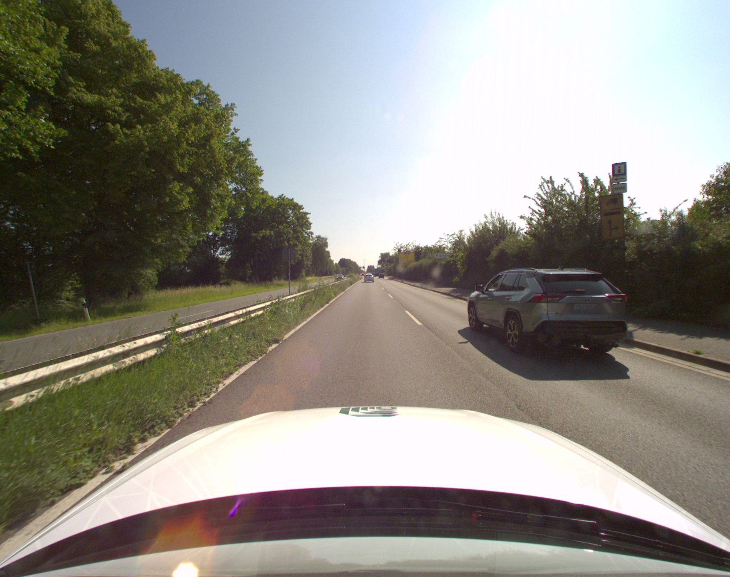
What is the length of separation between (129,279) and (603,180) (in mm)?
25723

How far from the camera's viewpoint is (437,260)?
43444 mm

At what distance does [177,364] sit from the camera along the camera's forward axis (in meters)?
4.60

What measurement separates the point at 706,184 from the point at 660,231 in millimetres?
10400

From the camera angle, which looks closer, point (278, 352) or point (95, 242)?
point (278, 352)

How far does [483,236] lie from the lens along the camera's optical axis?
2573cm

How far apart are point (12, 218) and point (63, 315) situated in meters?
5.24

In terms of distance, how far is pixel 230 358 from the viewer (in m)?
5.73

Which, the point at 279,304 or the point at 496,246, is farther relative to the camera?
the point at 496,246

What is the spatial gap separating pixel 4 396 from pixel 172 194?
14970 millimetres

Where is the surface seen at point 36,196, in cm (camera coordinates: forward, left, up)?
(1461, 1392, 387)

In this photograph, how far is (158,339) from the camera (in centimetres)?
515

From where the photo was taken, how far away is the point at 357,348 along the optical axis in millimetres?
7470

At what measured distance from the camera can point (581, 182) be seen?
12956 millimetres

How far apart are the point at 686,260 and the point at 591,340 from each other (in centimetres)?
646

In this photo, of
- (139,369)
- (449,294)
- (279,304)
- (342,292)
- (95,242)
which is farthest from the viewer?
(342,292)

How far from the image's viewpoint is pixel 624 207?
13.8m

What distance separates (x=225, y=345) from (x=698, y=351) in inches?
335

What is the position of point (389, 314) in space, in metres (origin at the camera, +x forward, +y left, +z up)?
(13.29, -0.93, -0.98)

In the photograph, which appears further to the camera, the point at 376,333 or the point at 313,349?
the point at 376,333

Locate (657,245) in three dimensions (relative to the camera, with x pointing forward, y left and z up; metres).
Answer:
(10.03, -8.38, 1.23)

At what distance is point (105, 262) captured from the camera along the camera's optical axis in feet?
62.1

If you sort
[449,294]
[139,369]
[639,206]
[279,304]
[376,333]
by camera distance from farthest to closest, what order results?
1. [449,294]
2. [639,206]
3. [279,304]
4. [376,333]
5. [139,369]
